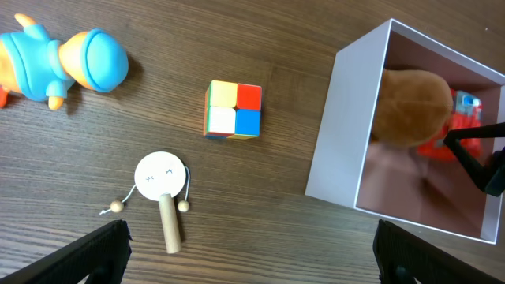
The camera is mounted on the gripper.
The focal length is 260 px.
1. Pushing it toward the image centre, which direction does the container at pixel 335,135 go: left or right?
left
2. To grab the wooden rattle drum at pixel 162,183, should the gripper head right or left in the camera's view?
left
